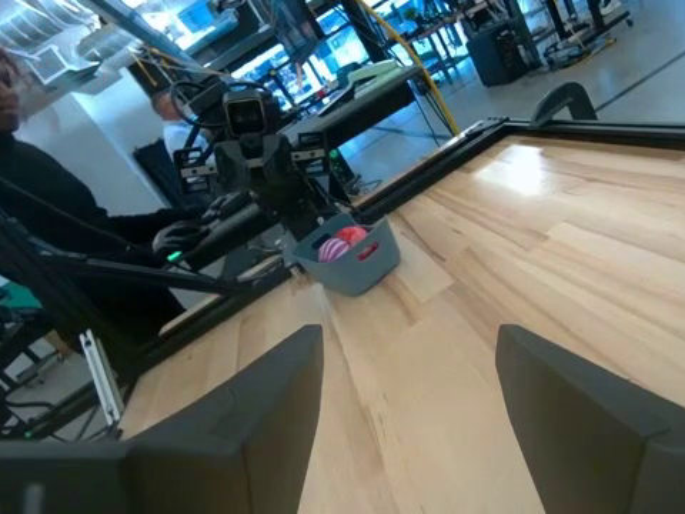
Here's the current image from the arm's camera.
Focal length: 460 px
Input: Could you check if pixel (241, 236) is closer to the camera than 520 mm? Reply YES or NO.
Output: NO
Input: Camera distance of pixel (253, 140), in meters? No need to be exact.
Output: 0.57 m
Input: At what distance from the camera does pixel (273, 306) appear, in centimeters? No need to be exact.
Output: 69 cm
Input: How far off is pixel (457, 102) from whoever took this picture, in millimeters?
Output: 5038 mm
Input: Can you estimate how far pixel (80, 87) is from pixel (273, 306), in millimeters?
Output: 5339 mm
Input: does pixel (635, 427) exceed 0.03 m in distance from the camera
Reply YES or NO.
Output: YES
